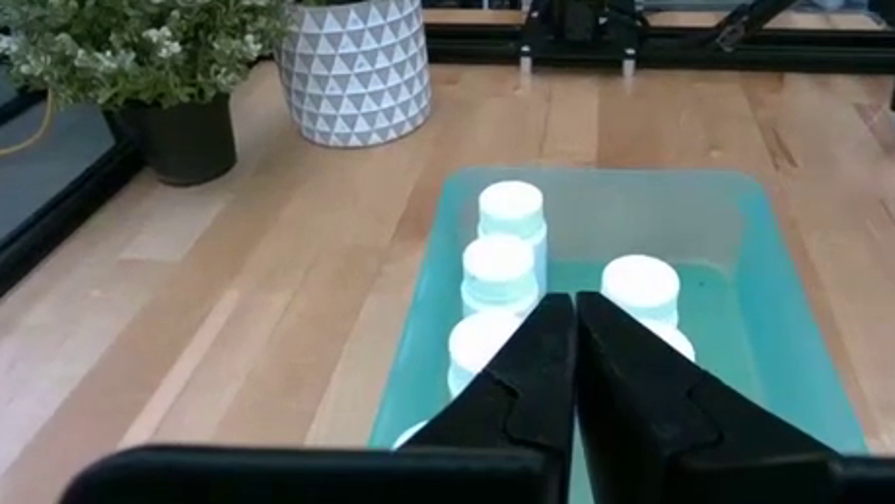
[request] In the image, which direction should the bottle located at column 501, row 285 be nudged to increase its distance from the plant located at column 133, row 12, left or right?
[reply] right
[request] Which side of the frame, left or right, would you cut away to lose the plant while keeping the bottle located at column 501, row 285?
[reply] left
[request] If rows were numbered upward starting from the bottom edge, which of the bottle located at column 501, row 285 or the plant would be in a higher-numbered row?
[reply] the plant
